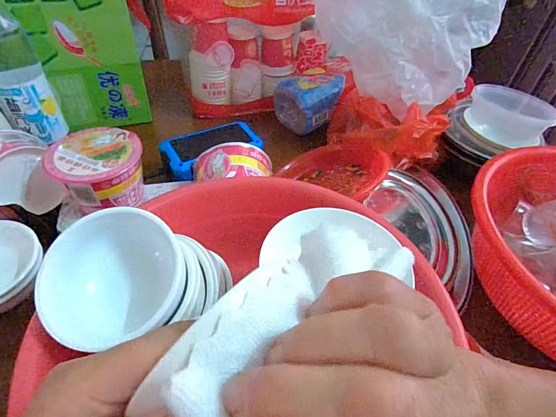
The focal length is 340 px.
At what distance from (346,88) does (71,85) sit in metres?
0.43

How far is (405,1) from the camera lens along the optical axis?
0.42 m

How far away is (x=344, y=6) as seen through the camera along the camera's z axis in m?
0.47

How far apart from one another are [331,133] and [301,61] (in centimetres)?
17.2

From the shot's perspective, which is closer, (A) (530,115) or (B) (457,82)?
(B) (457,82)

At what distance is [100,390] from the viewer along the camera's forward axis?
12.1 centimetres

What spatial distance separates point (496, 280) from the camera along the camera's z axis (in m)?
0.35

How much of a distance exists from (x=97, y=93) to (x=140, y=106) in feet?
0.21

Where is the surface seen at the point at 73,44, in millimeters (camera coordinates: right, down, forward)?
(-290, -232, 485)

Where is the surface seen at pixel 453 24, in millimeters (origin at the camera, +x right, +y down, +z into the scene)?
(243, -255, 475)

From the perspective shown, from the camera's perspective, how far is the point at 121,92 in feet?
1.82

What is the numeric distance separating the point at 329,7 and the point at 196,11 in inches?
7.73

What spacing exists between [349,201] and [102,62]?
1.415 feet

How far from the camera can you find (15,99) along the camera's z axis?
1.409 ft

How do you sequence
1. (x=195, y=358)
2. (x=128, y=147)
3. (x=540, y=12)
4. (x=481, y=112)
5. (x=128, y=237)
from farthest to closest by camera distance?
(x=540, y=12)
(x=481, y=112)
(x=128, y=147)
(x=128, y=237)
(x=195, y=358)

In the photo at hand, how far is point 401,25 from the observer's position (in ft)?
1.42

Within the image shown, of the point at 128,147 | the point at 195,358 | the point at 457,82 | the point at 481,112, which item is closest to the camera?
the point at 195,358

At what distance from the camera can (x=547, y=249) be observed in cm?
36.0

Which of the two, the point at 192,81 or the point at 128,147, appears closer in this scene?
the point at 128,147

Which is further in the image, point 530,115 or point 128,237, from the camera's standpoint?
point 530,115

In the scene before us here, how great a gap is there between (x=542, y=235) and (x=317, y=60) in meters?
0.44

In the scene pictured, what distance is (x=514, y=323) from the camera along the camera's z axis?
0.34 meters

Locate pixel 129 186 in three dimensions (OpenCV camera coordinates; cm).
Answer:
(-17.0, -2.5, 39.2)
